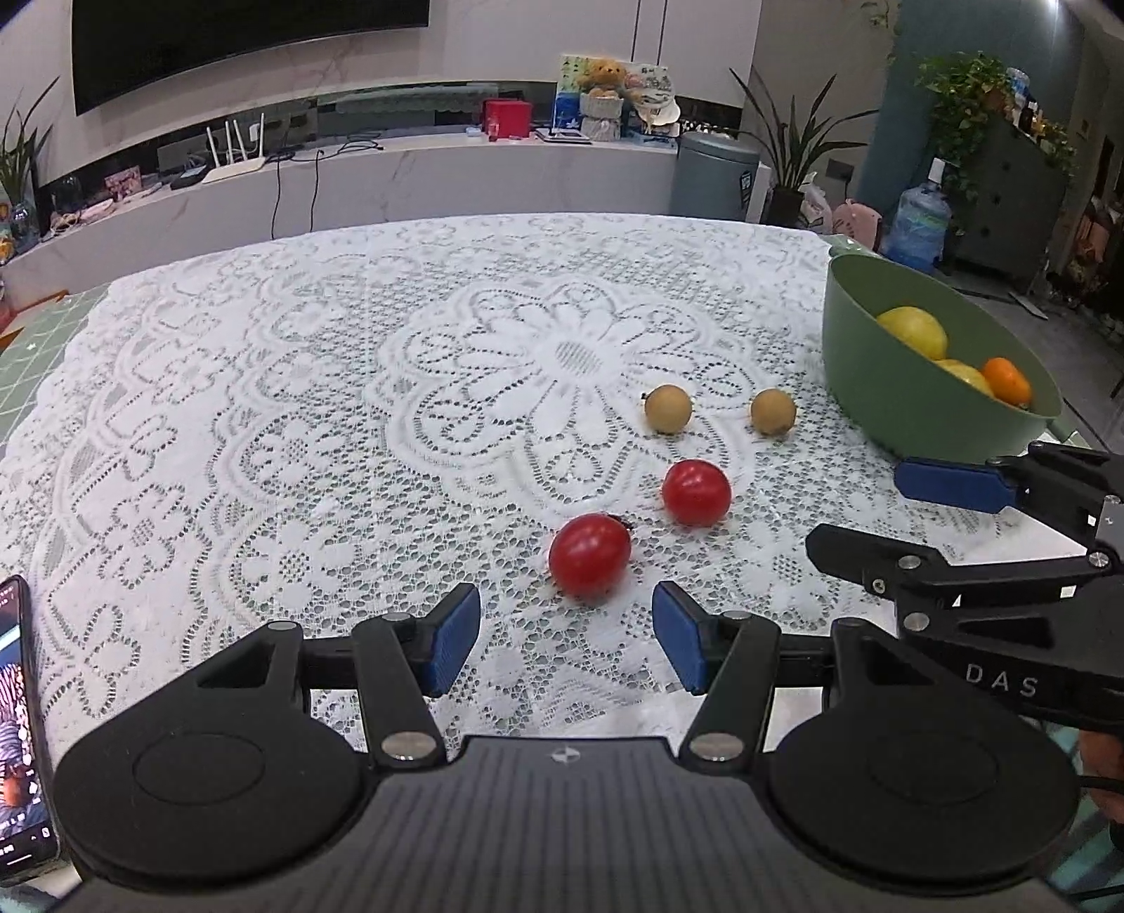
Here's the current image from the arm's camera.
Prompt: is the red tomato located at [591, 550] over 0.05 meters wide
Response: no

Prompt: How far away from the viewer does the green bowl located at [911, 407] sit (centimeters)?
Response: about 24.8 centimeters

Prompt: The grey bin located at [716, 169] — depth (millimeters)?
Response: about 1308 millimeters

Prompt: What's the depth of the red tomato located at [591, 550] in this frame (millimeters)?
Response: about 197 millimeters

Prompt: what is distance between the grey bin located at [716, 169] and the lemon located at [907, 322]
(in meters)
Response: about 1.260 meters

